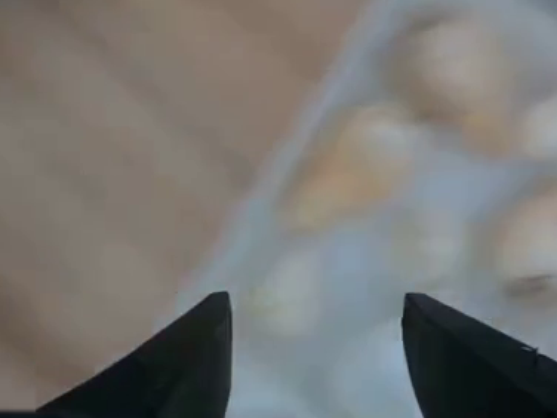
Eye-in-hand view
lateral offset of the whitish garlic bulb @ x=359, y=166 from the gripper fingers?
2.9 cm right
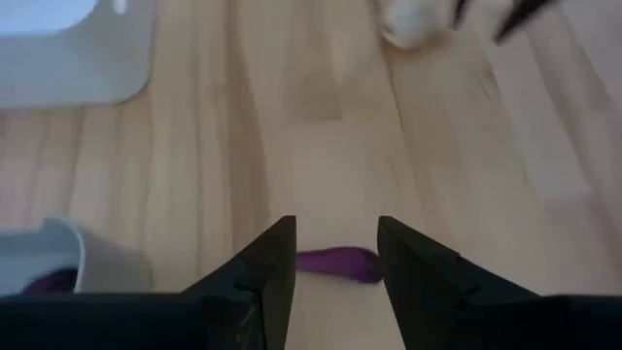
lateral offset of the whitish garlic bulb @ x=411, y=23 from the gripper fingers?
7.0 cm right
